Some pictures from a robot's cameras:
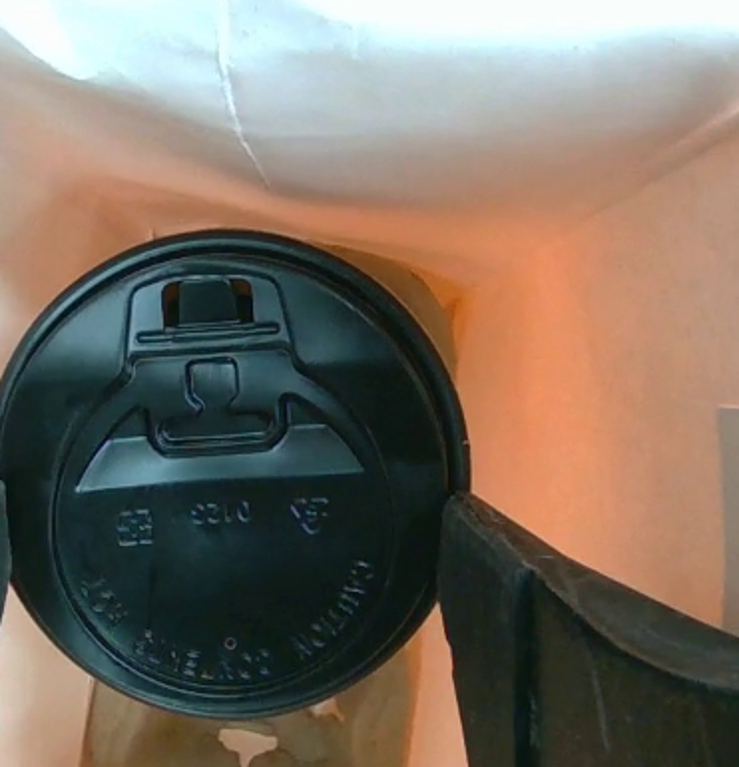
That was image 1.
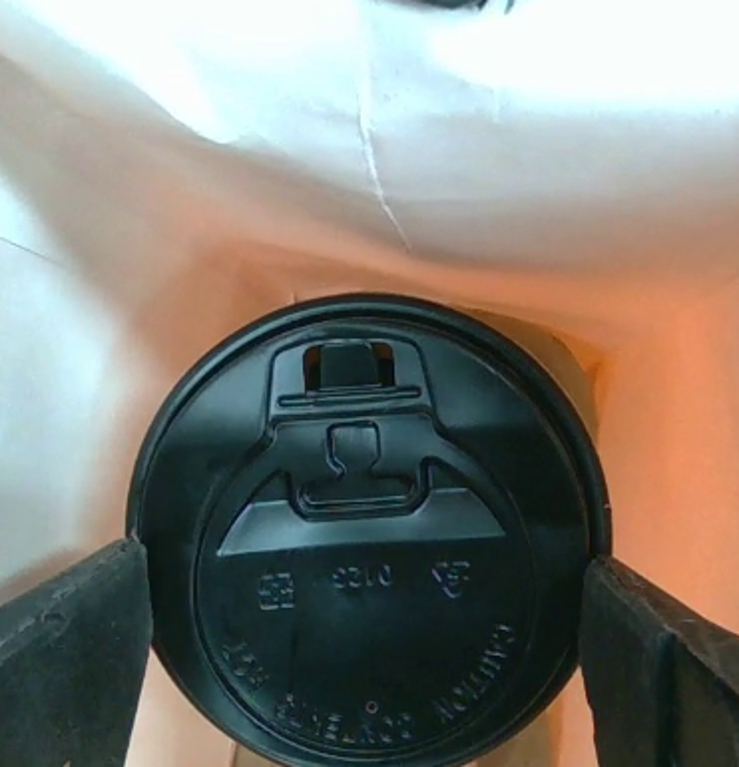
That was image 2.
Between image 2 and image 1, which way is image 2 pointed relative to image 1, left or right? Left.
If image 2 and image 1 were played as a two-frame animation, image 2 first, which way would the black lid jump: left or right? Left.
